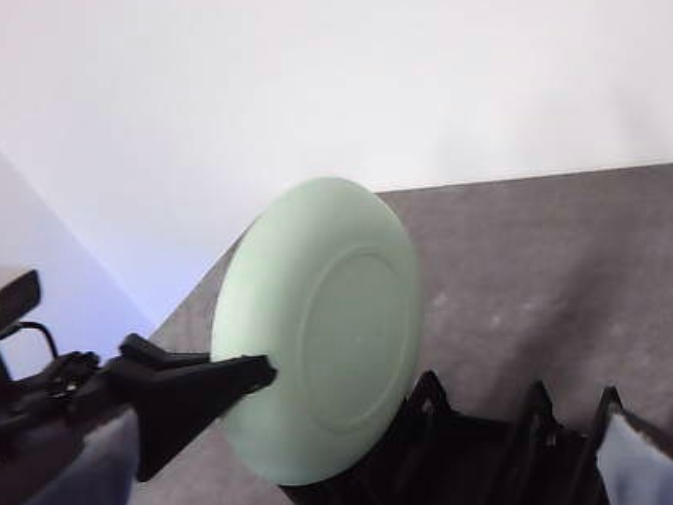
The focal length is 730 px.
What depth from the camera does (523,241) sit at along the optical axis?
0.762 meters

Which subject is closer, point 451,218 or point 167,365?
point 167,365

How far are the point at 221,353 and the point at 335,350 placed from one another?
3.08 inches

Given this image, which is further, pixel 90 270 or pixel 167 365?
pixel 90 270

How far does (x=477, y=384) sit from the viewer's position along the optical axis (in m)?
0.633

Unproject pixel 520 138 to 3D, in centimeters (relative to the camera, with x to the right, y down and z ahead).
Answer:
(20.8, -12.9, 82.9)

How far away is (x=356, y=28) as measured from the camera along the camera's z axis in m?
0.839

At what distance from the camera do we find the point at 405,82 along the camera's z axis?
85.6 cm

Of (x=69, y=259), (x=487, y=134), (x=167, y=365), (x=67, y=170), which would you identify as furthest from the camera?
(x=69, y=259)

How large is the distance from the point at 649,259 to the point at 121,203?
97.4 centimetres

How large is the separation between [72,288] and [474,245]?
1.016m

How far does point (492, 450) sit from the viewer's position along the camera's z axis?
55.2cm

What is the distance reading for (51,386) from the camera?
14.22 inches

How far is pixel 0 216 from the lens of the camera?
1.431 metres

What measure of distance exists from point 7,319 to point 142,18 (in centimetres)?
72.3

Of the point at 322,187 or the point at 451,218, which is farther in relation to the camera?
the point at 451,218

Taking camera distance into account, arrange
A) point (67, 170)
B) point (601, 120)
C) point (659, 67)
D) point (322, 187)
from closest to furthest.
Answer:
point (322, 187)
point (659, 67)
point (601, 120)
point (67, 170)

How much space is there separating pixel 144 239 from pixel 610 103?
93.2 cm

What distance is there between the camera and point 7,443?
1.111 ft

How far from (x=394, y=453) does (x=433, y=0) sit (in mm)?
471

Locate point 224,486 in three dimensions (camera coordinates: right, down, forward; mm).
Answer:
(-105, 221, 693)

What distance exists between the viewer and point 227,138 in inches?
42.60

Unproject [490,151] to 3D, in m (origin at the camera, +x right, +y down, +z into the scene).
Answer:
(0.182, -0.119, 0.863)
